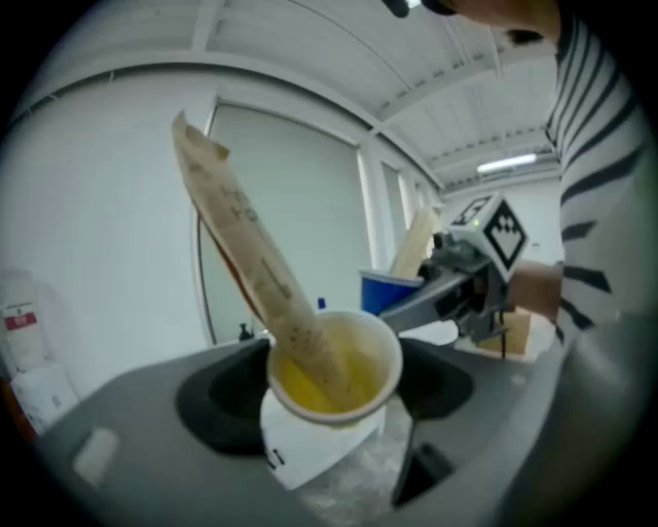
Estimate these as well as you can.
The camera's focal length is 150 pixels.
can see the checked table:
false
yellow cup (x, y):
(335, 364)
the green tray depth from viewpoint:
no green tray visible
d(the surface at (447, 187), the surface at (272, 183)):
3.99 metres
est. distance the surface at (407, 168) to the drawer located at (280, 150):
not in frame
